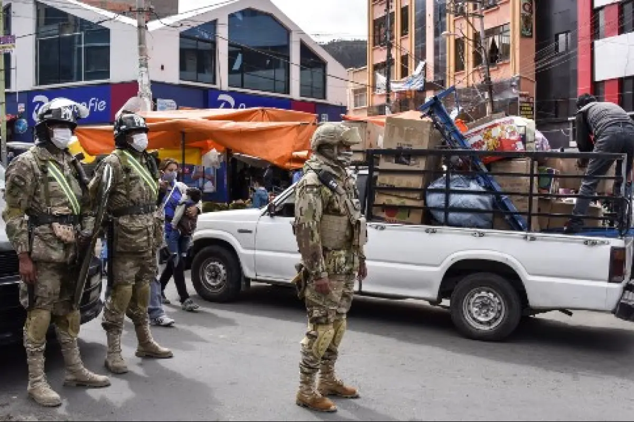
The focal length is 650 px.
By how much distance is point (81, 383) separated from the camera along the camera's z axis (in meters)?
4.90

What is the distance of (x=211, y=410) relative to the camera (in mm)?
4496

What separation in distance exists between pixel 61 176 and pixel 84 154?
9248 mm

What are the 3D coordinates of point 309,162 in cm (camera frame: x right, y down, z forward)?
(-5, -34, 460)

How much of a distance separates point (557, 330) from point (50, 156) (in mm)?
5637

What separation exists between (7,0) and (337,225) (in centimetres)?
2995

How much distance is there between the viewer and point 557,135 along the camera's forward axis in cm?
3103

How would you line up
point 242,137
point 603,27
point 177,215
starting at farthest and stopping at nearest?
point 603,27
point 242,137
point 177,215

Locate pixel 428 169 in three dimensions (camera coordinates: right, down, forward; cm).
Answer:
(122, -46, 711)

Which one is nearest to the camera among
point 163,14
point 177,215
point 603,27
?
point 177,215

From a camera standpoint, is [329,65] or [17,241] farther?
[329,65]

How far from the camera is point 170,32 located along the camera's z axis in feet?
87.3

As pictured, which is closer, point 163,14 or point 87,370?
point 87,370

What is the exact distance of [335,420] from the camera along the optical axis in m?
4.32

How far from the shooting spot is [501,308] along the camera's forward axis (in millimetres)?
6609

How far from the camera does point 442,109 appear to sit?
7000 millimetres

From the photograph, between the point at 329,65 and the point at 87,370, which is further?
the point at 329,65

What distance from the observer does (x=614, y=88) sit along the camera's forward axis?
27781 mm

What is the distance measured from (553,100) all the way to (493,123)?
87.7 feet

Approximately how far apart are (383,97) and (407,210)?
37655 millimetres

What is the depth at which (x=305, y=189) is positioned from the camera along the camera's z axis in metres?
4.43

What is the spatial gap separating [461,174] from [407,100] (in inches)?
1316

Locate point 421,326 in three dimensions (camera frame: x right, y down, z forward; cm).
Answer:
(118, 130, 736)
